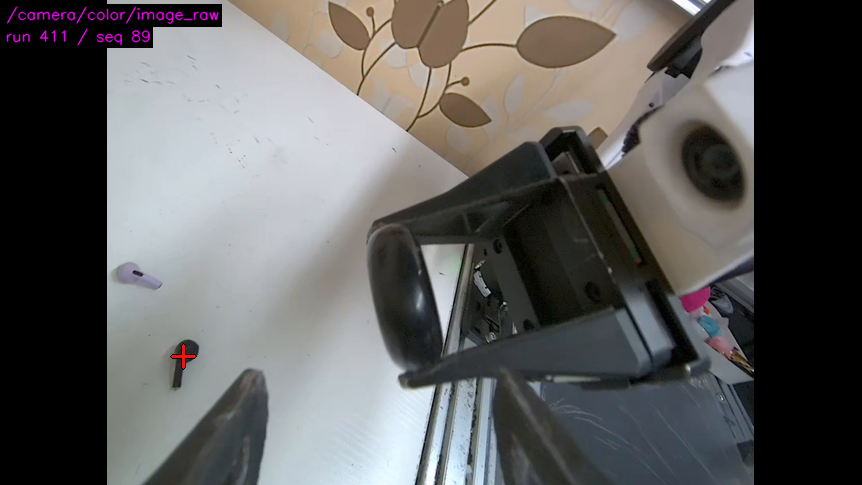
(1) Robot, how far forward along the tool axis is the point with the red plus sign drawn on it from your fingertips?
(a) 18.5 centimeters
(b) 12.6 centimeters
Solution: b
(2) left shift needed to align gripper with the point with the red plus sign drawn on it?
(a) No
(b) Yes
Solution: b
